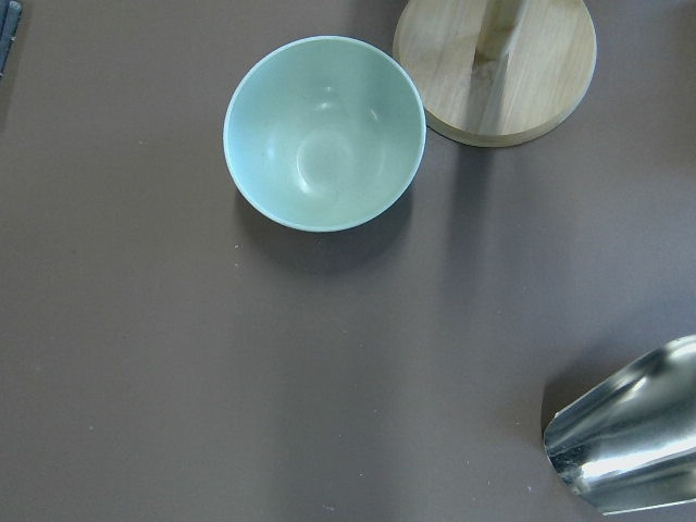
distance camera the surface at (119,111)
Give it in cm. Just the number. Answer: 41.0
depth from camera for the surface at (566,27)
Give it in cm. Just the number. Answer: 37.5
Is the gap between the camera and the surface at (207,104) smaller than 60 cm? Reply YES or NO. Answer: YES
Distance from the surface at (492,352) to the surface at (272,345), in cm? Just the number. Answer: 16.0
